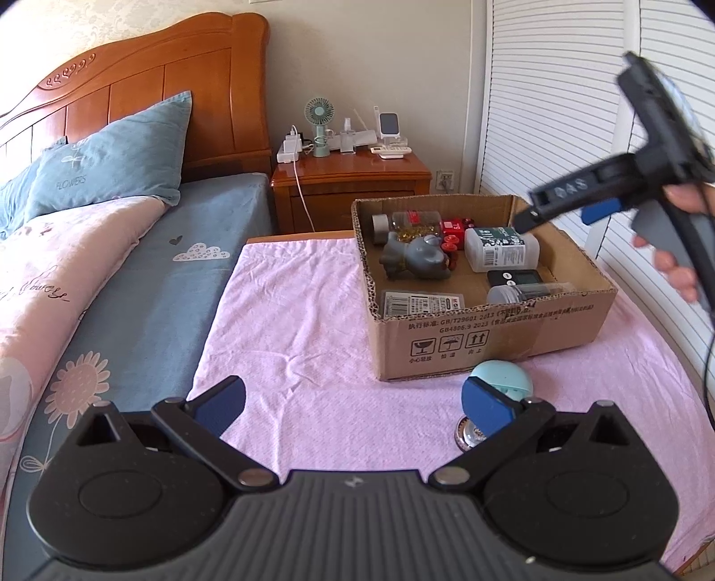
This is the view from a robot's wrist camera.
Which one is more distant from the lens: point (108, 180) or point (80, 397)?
Point (108, 180)
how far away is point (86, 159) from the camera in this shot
725 millimetres
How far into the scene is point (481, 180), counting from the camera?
1259 millimetres
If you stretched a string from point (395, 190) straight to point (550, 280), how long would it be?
670 millimetres
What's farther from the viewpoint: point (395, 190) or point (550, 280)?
Point (395, 190)
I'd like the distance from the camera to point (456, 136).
1210 millimetres
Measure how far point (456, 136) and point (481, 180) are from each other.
214 millimetres
